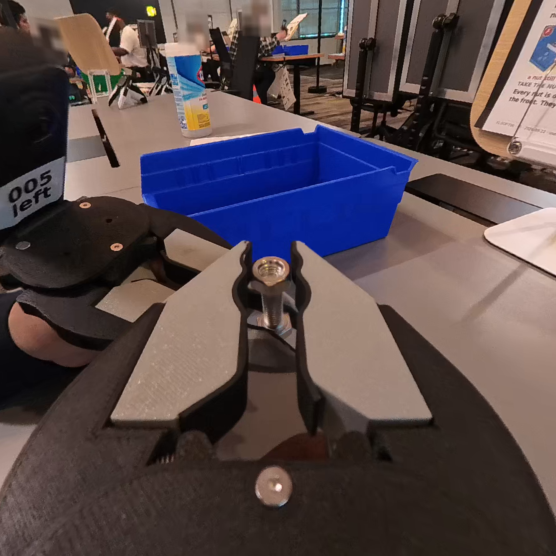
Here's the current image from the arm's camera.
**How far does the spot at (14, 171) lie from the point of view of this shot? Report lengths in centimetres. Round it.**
13 centimetres

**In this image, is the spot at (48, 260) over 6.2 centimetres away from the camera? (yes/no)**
yes

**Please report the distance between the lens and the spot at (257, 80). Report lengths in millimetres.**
4129 millimetres

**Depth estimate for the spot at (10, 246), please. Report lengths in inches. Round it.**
6 inches

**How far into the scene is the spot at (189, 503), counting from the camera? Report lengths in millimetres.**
48 millimetres

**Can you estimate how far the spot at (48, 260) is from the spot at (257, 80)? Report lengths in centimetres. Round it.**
479 centimetres

